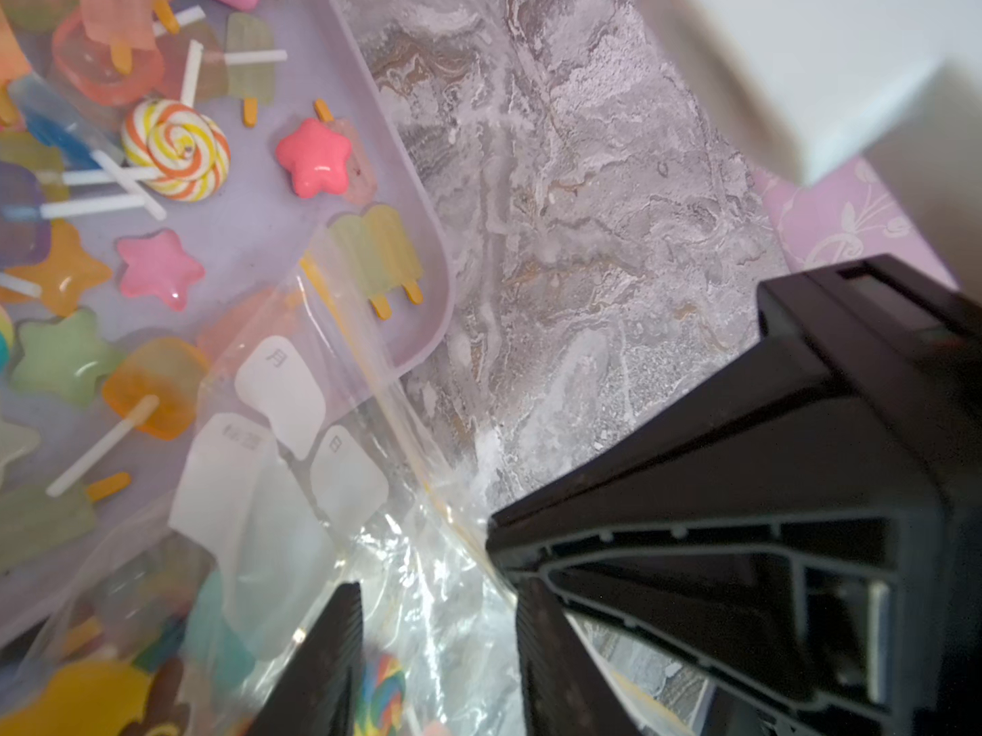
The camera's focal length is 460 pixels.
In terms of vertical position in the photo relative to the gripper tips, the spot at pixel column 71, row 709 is further down.
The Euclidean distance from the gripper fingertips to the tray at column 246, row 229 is 11cm.
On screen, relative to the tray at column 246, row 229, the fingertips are lower.
